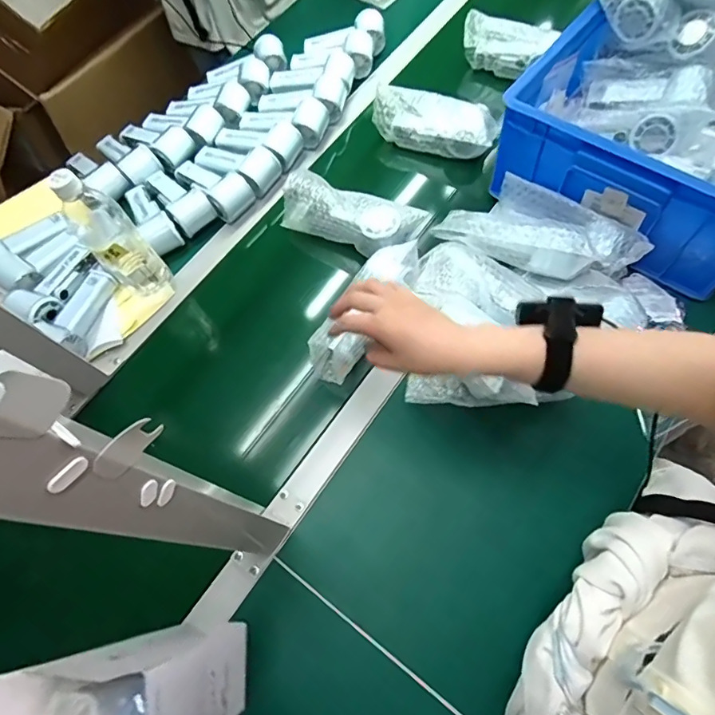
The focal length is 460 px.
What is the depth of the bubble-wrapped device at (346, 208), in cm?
68.6
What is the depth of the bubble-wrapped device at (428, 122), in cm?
75.6
